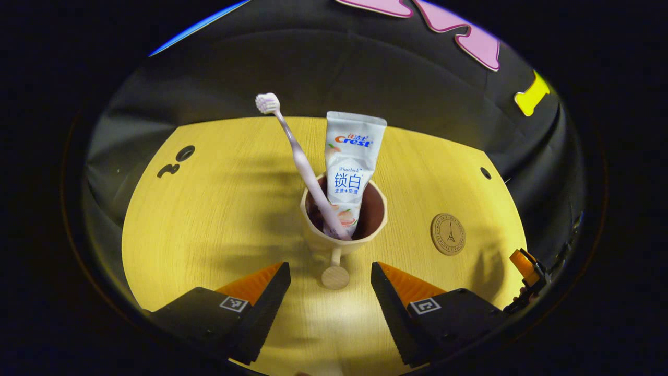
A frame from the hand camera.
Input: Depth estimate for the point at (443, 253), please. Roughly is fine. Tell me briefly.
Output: Roughly 0.22m.
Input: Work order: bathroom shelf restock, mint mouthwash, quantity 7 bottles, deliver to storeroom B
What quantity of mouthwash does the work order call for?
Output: The work order calls for 7 bottles of mouthwash.
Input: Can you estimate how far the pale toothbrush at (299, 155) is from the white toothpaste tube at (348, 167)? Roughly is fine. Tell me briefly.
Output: Straight line: 0.04m.
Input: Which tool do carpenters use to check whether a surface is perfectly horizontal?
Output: A spirit level
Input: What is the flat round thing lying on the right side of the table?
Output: A brown coaster
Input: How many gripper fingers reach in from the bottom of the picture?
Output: Two gripper fingers reach in from the bottom.
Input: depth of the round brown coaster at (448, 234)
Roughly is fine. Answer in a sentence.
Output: The round brown coaster at (448, 234) sits about 0.24m away.
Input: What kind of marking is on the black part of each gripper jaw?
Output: A small black-and-white square marker
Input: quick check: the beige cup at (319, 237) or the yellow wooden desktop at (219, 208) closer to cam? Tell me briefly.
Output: Closer: the beige cup
